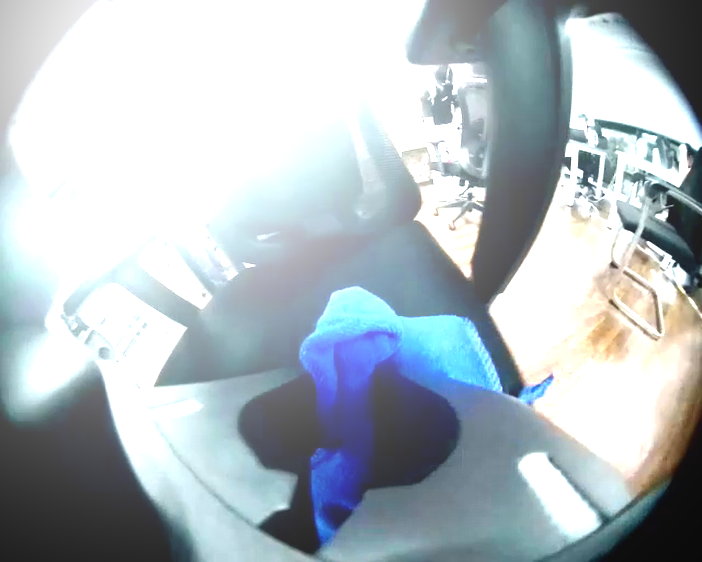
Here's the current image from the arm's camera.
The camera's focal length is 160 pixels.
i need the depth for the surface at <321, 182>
Looks like 26.8 centimeters.
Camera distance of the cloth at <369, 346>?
I'd say 8.4 centimeters.
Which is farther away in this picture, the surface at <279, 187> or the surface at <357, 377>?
The more distant is the surface at <279, 187>.
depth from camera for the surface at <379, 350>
It's 8.5 centimeters away.
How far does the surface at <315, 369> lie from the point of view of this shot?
7.7 centimeters from the camera.
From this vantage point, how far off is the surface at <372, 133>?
I'd say 21.9 centimeters.
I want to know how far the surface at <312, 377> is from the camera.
Maybe 7.7 centimeters.
